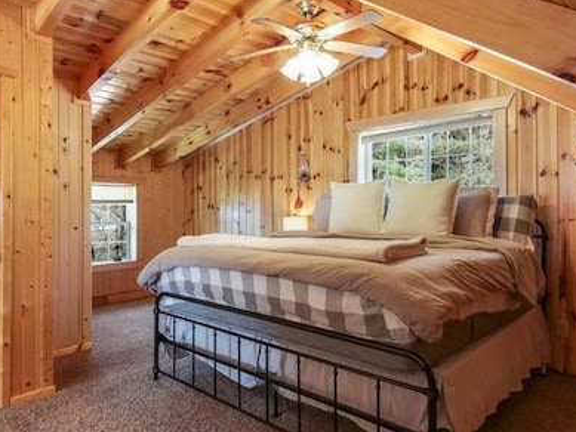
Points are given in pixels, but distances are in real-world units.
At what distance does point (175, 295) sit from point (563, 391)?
2.52m

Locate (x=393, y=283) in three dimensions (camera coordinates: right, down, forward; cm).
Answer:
(40, 26, 179)

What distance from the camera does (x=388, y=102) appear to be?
4112 millimetres

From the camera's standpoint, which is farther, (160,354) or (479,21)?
(160,354)

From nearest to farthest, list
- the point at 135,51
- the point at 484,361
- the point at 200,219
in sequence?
the point at 484,361, the point at 135,51, the point at 200,219

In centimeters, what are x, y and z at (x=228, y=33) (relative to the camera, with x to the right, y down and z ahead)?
(-45, -138, 329)

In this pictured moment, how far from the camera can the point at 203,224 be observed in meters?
5.87

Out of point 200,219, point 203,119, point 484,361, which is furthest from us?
point 200,219

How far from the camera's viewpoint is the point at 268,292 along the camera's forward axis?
7.22 feet

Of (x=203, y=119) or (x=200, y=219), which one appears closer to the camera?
(x=203, y=119)

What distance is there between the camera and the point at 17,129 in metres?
2.47

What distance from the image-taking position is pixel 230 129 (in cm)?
514

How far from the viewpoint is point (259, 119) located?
5117mm

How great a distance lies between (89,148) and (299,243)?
2230 mm

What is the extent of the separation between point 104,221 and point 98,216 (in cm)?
10

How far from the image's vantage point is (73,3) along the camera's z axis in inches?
99.9

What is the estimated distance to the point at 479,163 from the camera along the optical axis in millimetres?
3835

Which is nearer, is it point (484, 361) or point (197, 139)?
point (484, 361)

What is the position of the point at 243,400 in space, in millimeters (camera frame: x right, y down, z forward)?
(-270, 1088, 2609)

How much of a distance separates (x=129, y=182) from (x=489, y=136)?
4.07 meters

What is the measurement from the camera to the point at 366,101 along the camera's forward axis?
4254 mm

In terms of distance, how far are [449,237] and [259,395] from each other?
1.54 metres

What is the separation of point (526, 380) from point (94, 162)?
4.78m
